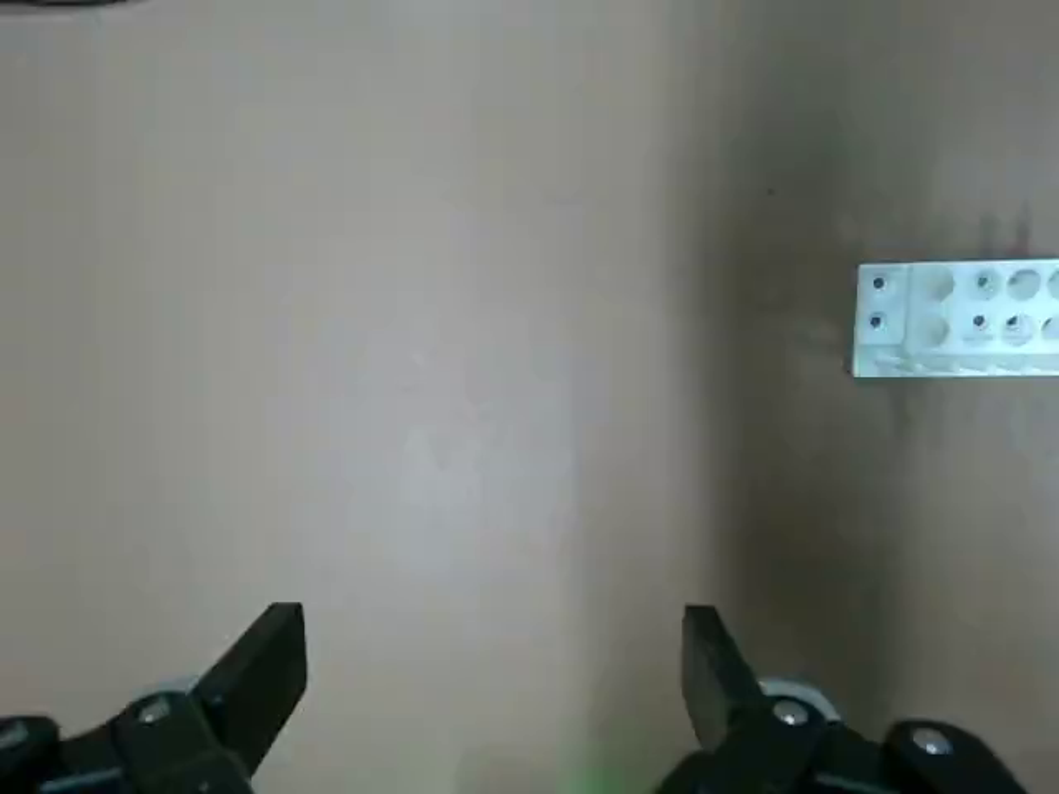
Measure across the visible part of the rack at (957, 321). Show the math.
Real size ~ 9.7 cm
Edges: (954, 261), (955, 375)
Apparent size = sqrt((955 - 954)**2 + (375 - 261)**2) = 114 px
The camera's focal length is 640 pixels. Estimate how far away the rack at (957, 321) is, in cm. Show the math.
Depth = focal length * real size / apparent size = 640 * 9.7 / 114 = 54.5 cm
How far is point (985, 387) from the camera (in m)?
0.57
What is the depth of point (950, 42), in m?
0.52
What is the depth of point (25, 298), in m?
0.62
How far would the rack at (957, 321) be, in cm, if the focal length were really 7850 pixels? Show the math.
Depth = focal length * real size / apparent size = 7850 * 9.7 / 114 = 667.9 cm
